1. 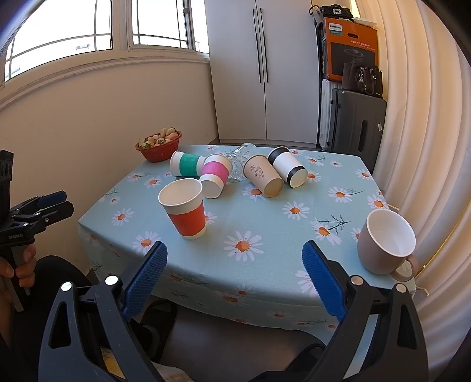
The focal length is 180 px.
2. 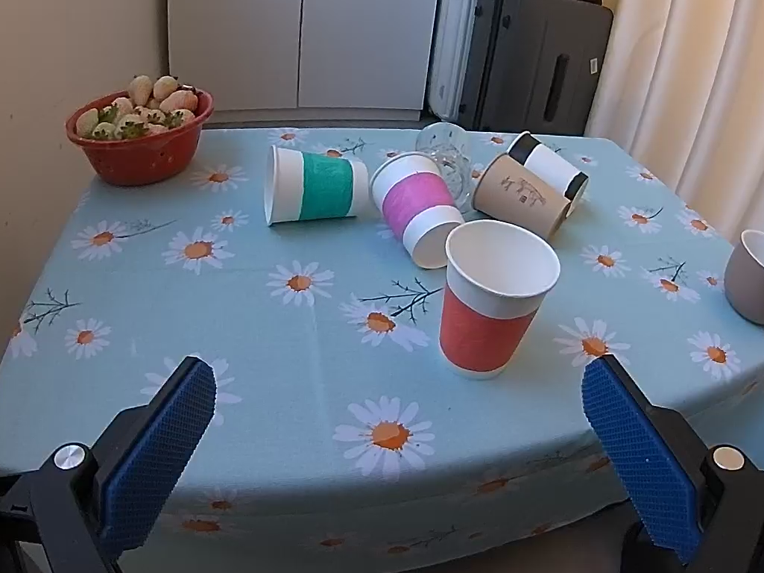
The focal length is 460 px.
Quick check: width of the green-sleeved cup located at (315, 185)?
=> 0.062 m
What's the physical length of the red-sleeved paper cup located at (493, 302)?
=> 0.105 m
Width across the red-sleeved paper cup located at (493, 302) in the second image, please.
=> 0.059 m
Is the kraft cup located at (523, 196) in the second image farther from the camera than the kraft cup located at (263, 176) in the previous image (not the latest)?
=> Yes
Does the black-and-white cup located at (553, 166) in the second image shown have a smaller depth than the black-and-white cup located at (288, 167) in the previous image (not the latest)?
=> No
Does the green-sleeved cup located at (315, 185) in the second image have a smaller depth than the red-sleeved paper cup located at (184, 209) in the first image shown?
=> No
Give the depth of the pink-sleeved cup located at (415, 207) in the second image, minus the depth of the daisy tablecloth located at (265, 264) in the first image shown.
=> 0.129 m
